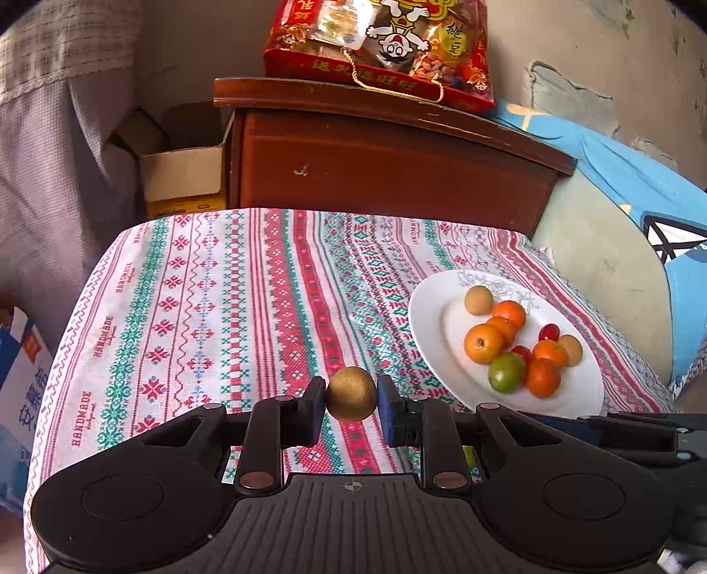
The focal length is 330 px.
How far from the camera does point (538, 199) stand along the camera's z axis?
43.6 cm

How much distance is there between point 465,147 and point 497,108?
1.046ft

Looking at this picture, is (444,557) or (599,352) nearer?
(444,557)

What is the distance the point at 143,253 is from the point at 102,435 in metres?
0.193

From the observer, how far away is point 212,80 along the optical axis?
1.738ft

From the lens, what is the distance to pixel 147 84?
1.563ft

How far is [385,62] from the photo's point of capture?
428 millimetres

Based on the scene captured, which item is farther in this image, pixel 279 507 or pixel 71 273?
pixel 71 273

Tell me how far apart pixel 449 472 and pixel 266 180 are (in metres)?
0.331

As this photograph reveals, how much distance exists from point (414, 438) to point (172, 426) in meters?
0.078

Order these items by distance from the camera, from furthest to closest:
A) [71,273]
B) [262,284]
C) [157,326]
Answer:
[71,273], [262,284], [157,326]

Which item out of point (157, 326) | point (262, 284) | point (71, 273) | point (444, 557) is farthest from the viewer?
point (71, 273)

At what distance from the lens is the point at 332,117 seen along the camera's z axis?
0.971ft

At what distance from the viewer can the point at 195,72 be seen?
505 mm

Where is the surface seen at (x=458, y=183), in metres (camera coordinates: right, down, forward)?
(0.132, -0.155, 0.385)

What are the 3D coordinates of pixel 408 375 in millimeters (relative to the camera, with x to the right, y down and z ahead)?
(38, 51, 231)

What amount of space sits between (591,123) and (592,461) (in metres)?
0.932

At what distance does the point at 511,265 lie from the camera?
40.9cm

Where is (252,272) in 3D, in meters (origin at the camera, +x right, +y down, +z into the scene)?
(-0.095, -0.031, 0.293)

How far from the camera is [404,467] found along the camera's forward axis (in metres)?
0.178

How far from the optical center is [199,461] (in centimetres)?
6.4

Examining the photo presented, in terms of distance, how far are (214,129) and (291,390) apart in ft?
2.124
